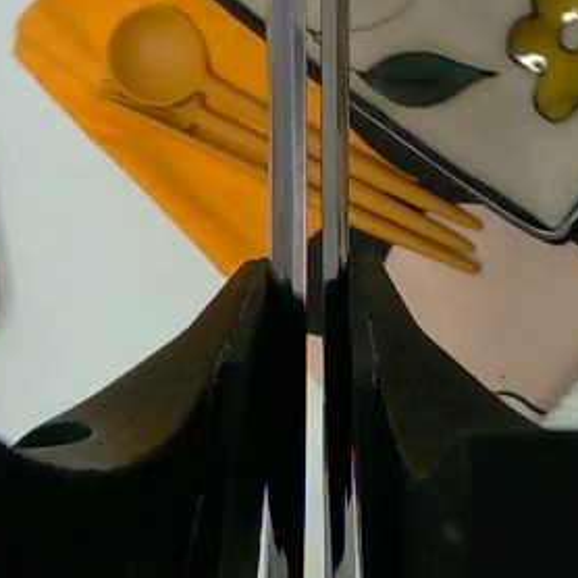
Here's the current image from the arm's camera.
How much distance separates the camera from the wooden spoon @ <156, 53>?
33.9 cm
